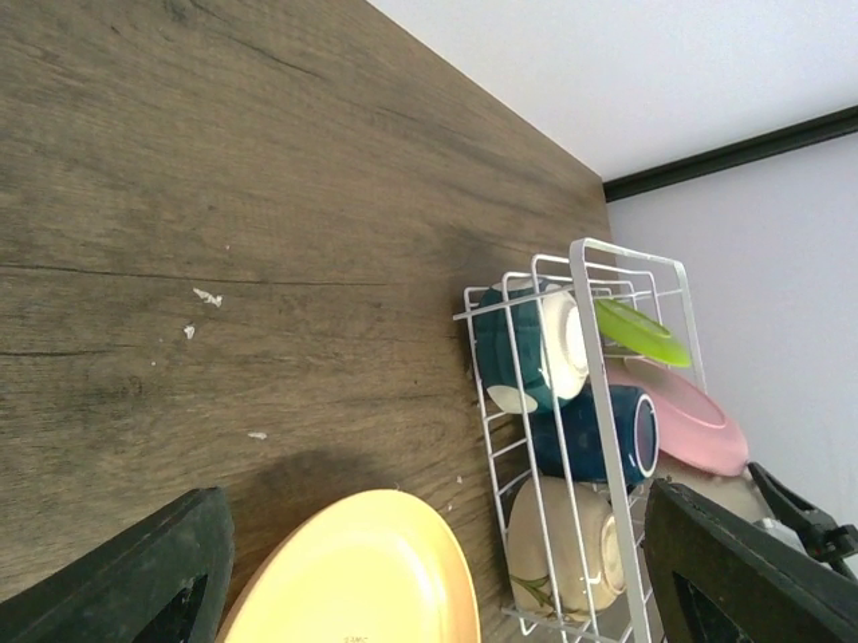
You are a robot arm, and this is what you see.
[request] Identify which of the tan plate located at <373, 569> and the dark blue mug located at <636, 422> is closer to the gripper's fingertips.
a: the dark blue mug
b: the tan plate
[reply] b
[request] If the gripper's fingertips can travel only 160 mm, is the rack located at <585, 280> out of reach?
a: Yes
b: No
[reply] a
